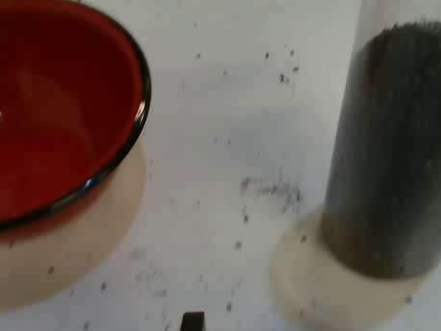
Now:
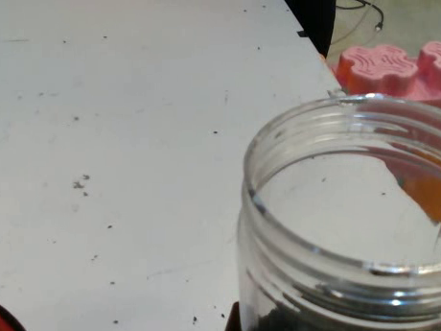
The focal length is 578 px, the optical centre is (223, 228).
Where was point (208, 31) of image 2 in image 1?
out of view
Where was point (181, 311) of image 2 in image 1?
[255, 49]
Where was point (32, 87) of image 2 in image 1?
out of view
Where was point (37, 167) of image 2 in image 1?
out of view
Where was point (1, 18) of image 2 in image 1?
out of view
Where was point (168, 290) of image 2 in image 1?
[244, 32]
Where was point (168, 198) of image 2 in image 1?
out of view
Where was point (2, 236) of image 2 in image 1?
out of view
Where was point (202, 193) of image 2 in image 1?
out of view
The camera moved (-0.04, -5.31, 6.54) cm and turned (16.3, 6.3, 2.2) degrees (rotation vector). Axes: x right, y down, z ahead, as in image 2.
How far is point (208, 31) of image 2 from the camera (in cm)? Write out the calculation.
Same point in image 1: out of view, so can't triangulate
Estimated depth ~ 61.3 cm
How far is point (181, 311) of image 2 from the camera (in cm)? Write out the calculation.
Same point in image 1: (255, 49)
Lens distortion: small
Without the rotation = (255, 49) rotated by (-16.3, -6.3, -2.2) degrees = (187, 219)
Shift in y = 219 - 311 = -92 px
Pixels from centre = 219 - 228 = -9 px
Depth = (focal length * move down - pixels from centre * move ahead) / shift = (578 * (-5.31) - (-9) * 6.54) / (-92) = (-3069.18 - (-58.86)) / (-92) = -3010.32 / (-92) = 32.7 cm
